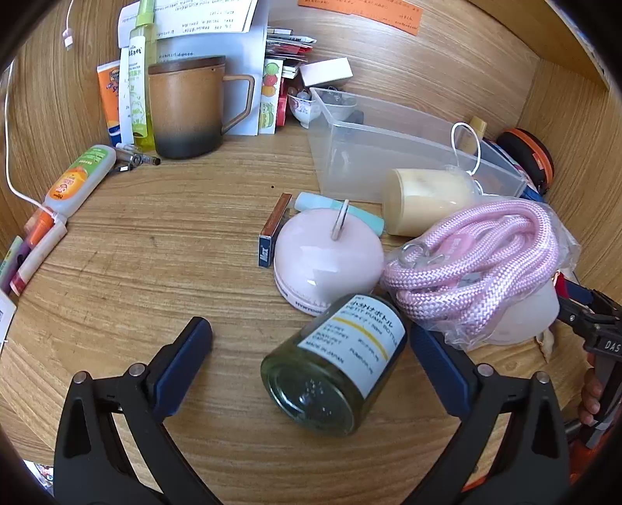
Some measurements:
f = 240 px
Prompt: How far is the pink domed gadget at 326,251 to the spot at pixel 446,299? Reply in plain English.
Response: Straight-line distance, the pink domed gadget at 326,251 to the spot at pixel 446,299: 5.9cm.

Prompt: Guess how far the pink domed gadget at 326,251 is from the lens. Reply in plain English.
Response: The range from the camera to the pink domed gadget at 326,251 is 11.5cm.

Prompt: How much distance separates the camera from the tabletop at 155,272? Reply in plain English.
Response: Relative to the camera, the tabletop at 155,272 sits at a depth of 13.2cm.

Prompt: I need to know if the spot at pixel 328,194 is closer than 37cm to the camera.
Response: Yep.

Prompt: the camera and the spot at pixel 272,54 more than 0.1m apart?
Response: Yep.

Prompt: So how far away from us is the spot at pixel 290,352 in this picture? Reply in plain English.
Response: From where the picture was taken, the spot at pixel 290,352 is about 7.2cm away.

